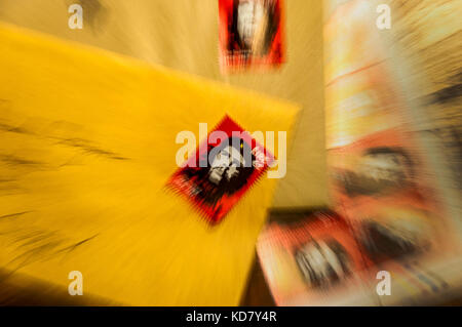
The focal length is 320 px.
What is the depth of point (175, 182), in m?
0.125
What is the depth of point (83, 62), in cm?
12.4
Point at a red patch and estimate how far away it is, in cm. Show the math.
Location: (221, 170)
Edges: (191, 202), (251, 136)
Size in the image = sqrt((251 - 191)^2 + (202 - 136)^2) = 89 px
True size: about 3.5 cm
Distance = focal length * true size / size in the image = 320 * 3.5 / 89 = 12.6 cm
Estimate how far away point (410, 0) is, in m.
0.121
